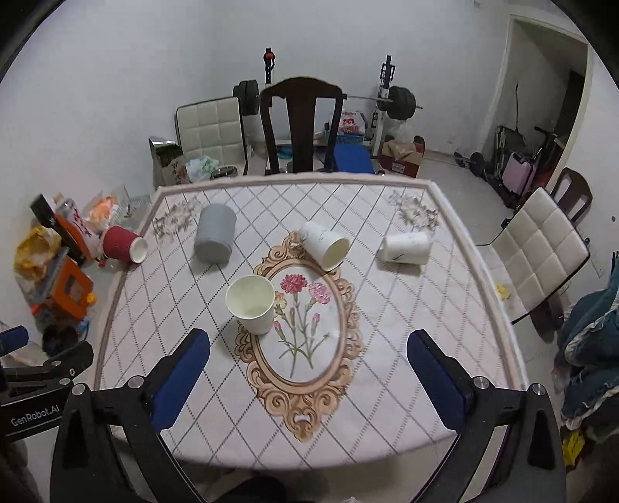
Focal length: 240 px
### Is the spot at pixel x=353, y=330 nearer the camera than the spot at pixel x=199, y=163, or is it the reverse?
the spot at pixel x=353, y=330

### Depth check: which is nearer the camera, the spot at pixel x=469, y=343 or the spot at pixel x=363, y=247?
the spot at pixel x=469, y=343

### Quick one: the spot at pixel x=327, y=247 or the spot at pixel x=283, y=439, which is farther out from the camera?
the spot at pixel x=327, y=247

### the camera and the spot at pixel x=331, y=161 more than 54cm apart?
yes

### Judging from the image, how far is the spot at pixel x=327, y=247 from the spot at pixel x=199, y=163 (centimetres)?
107.6cm

